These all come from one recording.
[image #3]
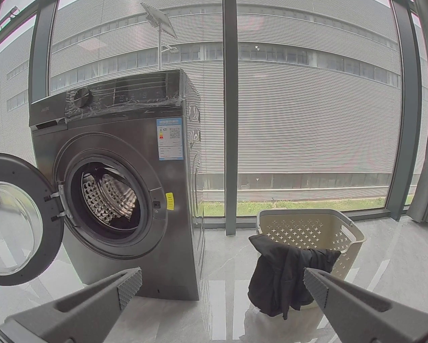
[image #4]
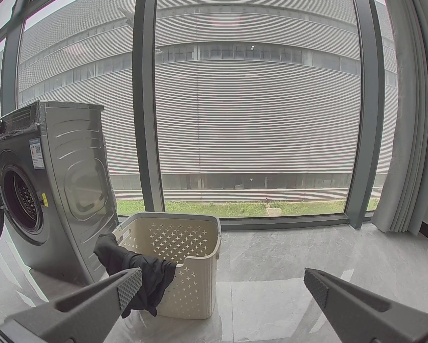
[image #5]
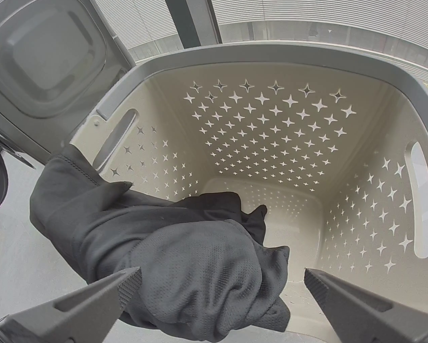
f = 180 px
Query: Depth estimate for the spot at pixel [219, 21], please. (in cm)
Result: 53.2 cm
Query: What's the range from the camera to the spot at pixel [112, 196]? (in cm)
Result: 17.4 cm
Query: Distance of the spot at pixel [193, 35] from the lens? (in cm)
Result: 47.6 cm
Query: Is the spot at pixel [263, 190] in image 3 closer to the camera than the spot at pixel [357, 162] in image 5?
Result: No
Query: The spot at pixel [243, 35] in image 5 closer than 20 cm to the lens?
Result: No
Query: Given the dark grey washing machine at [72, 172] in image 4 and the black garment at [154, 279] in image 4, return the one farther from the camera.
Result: The dark grey washing machine
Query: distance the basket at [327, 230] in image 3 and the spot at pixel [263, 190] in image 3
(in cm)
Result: 54.9 cm
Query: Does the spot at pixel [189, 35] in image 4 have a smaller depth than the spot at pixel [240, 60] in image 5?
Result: No
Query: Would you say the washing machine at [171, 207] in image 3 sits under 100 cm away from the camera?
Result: Yes
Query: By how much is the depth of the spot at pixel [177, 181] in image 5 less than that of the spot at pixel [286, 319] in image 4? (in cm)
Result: 13.4 cm
